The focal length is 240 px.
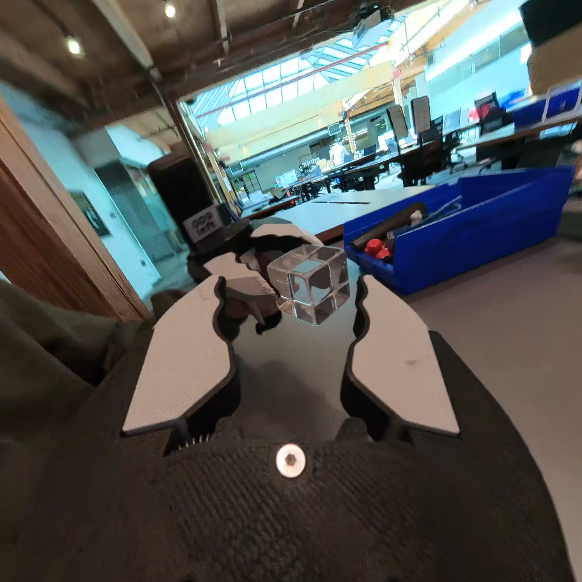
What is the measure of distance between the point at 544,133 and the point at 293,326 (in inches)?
85.83

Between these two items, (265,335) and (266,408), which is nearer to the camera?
(266,408)

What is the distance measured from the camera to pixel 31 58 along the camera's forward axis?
9.810 ft

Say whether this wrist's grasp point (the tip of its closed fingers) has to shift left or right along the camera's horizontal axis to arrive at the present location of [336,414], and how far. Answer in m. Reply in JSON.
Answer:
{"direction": "right", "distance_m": 0.046}

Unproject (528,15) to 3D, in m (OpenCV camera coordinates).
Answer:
(1.204, -1.393, 1.237)

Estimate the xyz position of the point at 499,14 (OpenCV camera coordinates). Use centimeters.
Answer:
(374.2, -496.8, 439.1)

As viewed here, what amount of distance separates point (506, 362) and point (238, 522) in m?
0.29

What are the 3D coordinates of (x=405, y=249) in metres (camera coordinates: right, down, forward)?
(0.163, -0.060, 0.348)

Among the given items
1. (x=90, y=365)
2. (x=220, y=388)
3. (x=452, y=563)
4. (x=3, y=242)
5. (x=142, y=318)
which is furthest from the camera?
(x=142, y=318)

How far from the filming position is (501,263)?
38.0cm

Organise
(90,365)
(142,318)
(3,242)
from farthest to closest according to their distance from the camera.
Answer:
(142,318)
(3,242)
(90,365)

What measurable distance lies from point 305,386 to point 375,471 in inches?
10.09

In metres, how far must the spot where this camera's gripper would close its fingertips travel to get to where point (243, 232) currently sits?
0.12

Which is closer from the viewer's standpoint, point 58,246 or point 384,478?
point 384,478

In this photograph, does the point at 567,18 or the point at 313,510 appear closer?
the point at 313,510

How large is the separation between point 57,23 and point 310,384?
478.2cm

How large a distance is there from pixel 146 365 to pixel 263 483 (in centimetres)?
5.0

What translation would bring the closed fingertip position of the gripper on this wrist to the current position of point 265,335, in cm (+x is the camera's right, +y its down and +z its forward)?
(-4.4, 8.6, 28.2)

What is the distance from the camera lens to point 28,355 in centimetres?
27.4

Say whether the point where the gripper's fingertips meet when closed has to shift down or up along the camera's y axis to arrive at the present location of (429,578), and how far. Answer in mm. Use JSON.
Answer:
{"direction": "down", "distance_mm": 51}

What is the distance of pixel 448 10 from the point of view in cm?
463.1

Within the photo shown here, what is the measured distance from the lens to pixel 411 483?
0.05 meters

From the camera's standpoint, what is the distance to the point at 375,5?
384.0 centimetres

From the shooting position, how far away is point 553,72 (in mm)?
1300

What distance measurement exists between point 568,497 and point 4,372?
474 millimetres

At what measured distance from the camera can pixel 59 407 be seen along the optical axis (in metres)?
0.27

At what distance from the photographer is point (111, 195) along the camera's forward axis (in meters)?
4.75
